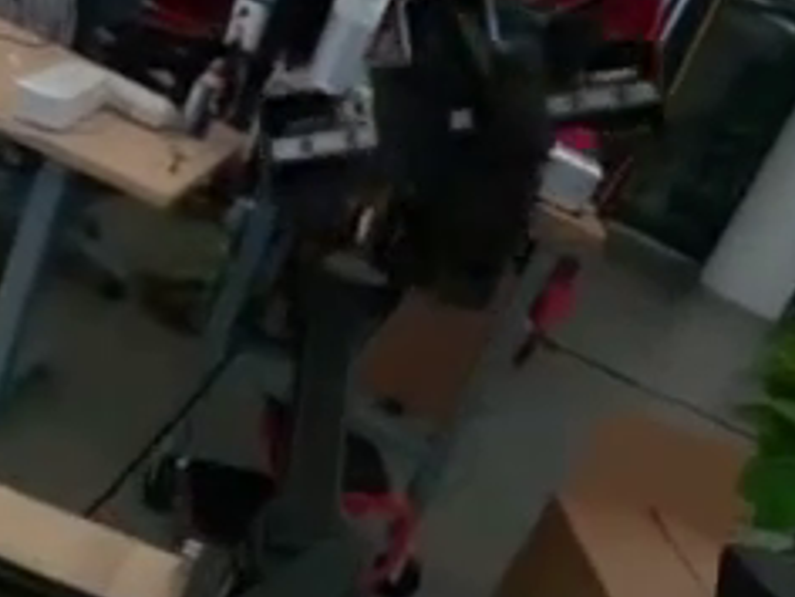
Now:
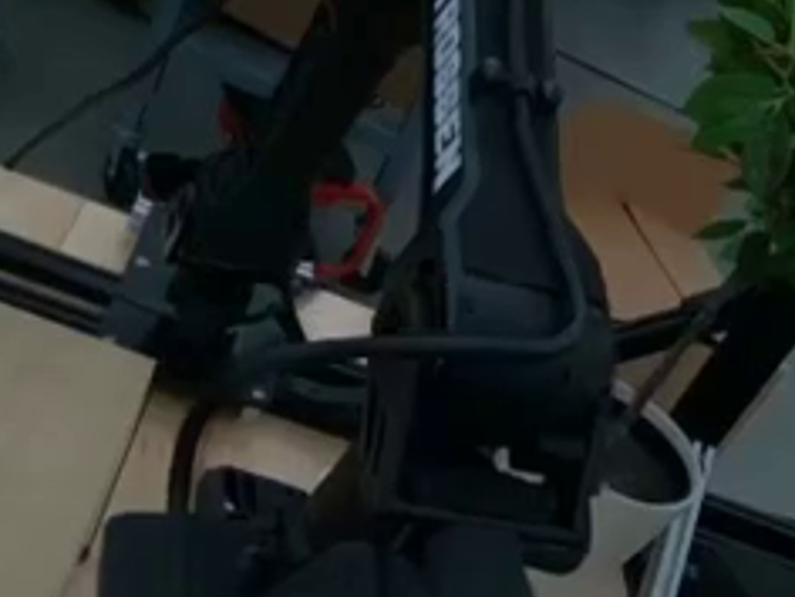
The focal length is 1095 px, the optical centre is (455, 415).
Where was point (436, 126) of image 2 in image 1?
moved
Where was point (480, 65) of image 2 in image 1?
moved
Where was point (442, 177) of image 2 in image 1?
moved
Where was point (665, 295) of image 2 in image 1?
out of view
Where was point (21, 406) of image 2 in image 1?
out of view
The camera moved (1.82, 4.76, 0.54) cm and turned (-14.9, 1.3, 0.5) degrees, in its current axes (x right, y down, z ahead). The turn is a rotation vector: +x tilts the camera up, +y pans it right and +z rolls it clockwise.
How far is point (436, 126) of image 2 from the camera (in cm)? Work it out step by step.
Same point in image 1: it moved, so can't triangulate
Estimated depth ~ 39.2 cm
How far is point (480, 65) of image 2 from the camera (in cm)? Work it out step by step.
Same point in image 1: it moved, so can't triangulate
Estimated depth ~ 39.0 cm
